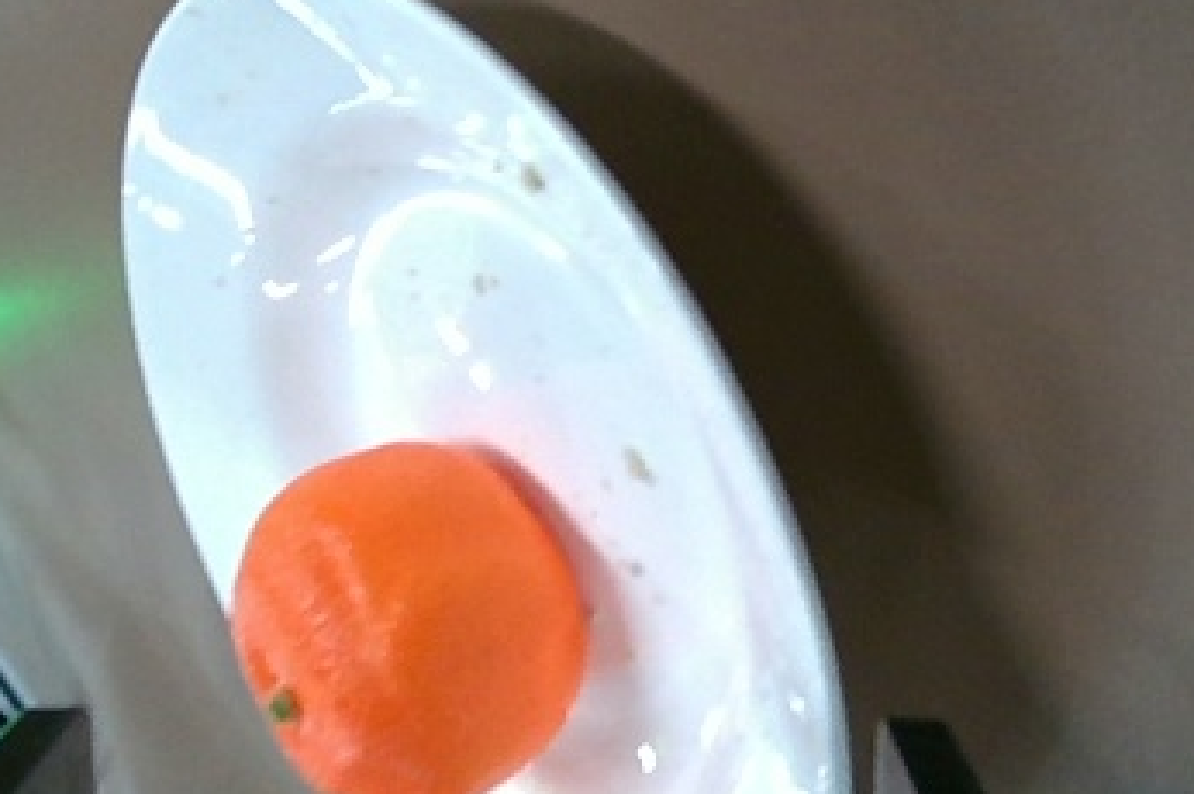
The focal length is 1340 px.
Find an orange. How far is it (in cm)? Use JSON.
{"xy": [412, 633], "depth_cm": 24.1}
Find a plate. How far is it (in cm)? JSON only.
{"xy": [381, 246], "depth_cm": 28.4}
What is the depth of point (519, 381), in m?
0.27
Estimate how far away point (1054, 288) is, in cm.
17.2
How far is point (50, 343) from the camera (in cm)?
51.1
